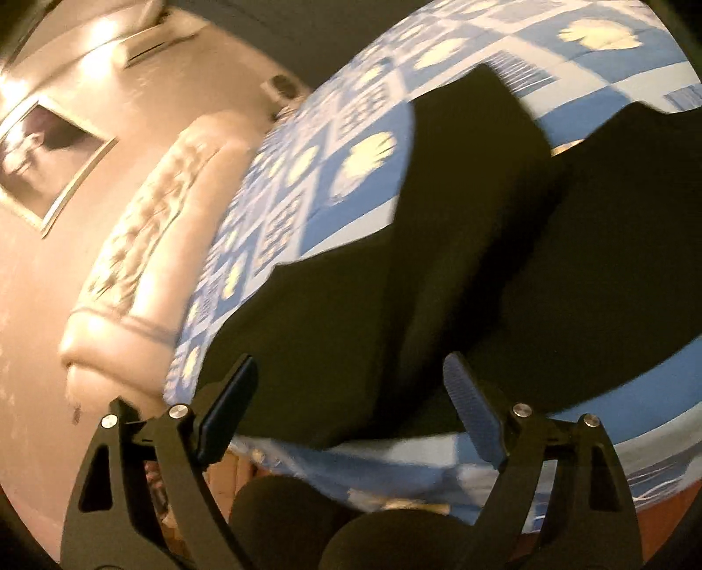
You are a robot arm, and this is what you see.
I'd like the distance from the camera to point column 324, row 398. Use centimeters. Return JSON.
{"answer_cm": 20.4}
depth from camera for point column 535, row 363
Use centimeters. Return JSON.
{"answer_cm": 11.4}
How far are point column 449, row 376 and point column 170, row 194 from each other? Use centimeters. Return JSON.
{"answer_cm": 154.0}
